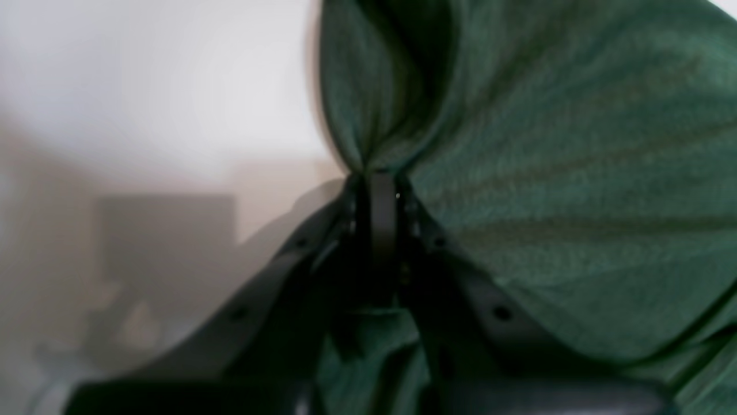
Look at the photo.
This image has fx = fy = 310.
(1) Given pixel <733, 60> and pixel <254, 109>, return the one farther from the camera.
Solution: pixel <733, 60>
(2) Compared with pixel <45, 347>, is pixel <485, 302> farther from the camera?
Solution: no
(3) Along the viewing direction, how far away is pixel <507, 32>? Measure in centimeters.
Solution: about 12.5 centimeters
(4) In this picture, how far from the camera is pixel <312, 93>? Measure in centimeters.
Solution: about 11.9 centimeters
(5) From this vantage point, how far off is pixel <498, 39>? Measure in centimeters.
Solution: about 12.5 centimeters
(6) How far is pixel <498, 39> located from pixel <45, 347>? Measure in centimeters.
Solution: about 22.1 centimeters
